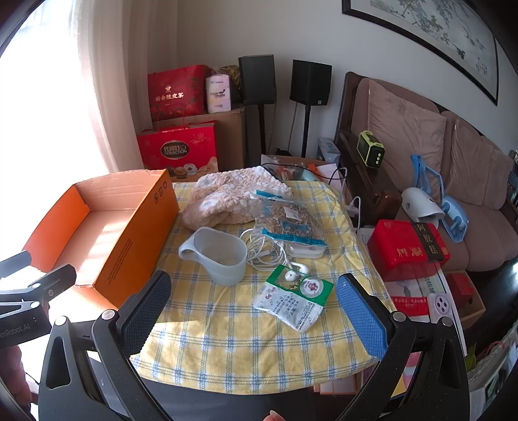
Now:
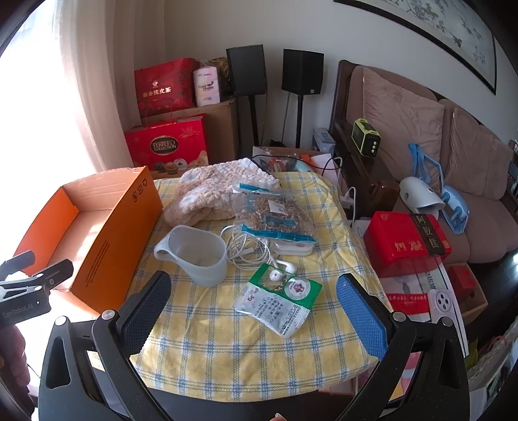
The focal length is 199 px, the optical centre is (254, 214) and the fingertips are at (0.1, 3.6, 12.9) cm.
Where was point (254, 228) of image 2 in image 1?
[272, 231]
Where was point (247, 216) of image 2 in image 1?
[265, 220]
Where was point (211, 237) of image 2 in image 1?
[232, 239]
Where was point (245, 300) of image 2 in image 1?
[263, 298]
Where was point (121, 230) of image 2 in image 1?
[143, 230]
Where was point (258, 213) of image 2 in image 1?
[275, 218]
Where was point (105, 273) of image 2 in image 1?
[127, 271]
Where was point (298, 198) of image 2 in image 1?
[309, 206]
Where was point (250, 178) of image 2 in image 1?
[264, 185]
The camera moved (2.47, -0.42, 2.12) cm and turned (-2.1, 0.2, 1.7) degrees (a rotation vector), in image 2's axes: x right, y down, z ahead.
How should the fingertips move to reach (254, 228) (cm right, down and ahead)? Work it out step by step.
Match in image 1: (272, 231)
Lens distortion: small
Corrected for the turn = (272, 231) rotated by (2.1, -0.2, -1.7) degrees = (272, 223)
Disparity in x = 272 - 254 = 18 px
Pixels from centre = 272 - 254 = 18 px
Depth = (focal length * move right - pixels from centre * move ahead) / disparity = (199 * 2.47 - 18 * 2.12) / 18 = (491.53 - 38.16) / 18 = 453.37 / 18 = 25.2 cm
Right of the camera = (x - centre x) * depth / focal length = (254 - 254) * 25.2 / 199 = 0.0 cm
Down from the camera = (y - centre y) * depth / focal length = (228 - 214) * 25.2 / 199 = 1.8 cm
Offset = (right, down, depth) - fingertips = (0.0, 1.8, 25.2) - (0.1, 3.6, 12.9) = (-0.1, -1.8, 12.3) cm
Between the fingers? no
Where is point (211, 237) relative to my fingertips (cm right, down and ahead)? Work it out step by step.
Match in image 1: (232, 239)
Lens distortion: small
Corrected for the turn = (232, 239) rotated by (2.1, -0.2, -1.7) degrees = (232, 232)
Disparity in x = 232 - 211 = 21 px
Pixels from centre = 232 - 254 = -22 px
Depth = (focal length * move right - pixels from centre * move ahead) / disparity = (199 * 2.47 - (-22) * 2.12) / 21 = (491.53 - (-46.64)) / 21 = 538.17 / 21 = 25.6 cm
Right of the camera = (x - centre x) * depth / focal length = (211 - 254) * 25.6 / 199 = -5.5 cm
Down from the camera = (y - centre y) * depth / focal length = (237 - 214) * 25.6 / 199 = 3.0 cm
Offset = (right, down, depth) - fingertips = (-5.5, 3.0, 25.6) - (0.1, 3.6, 12.9) = (-5.6, -0.6, 12.7) cm
Between the fingers? no
